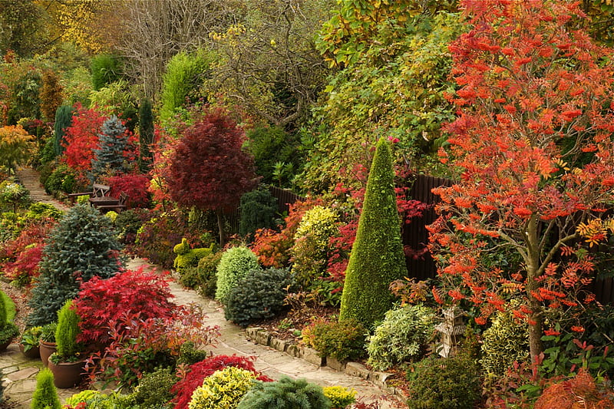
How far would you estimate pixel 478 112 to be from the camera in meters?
5.53

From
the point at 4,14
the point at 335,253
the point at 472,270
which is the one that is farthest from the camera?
the point at 4,14

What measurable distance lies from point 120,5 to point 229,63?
17668mm

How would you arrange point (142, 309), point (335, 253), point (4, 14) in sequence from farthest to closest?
point (4, 14), point (335, 253), point (142, 309)

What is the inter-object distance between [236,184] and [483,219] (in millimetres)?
7334

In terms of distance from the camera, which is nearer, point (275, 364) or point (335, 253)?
point (275, 364)

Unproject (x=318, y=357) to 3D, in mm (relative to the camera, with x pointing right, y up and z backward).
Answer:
(151, -1933, -7434)

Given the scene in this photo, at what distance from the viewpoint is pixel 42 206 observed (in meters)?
15.0

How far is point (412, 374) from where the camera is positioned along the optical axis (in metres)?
6.13

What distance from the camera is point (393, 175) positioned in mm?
7723

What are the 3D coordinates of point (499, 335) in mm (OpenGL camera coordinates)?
(1989, -1358, -6074)

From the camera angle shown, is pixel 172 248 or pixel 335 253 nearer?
pixel 335 253

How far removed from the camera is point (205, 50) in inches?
719

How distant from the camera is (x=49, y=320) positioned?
8.12 m

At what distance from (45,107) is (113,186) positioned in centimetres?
1191

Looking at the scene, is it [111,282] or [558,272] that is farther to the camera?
[111,282]

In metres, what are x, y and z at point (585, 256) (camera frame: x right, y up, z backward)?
(2.57, -0.48, -5.42)

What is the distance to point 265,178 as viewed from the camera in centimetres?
1331

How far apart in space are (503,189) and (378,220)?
2.54m

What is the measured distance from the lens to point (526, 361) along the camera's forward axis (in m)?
5.86

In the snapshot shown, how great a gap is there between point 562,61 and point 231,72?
8667 mm

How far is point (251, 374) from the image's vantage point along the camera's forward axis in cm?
516

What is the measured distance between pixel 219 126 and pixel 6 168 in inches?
449
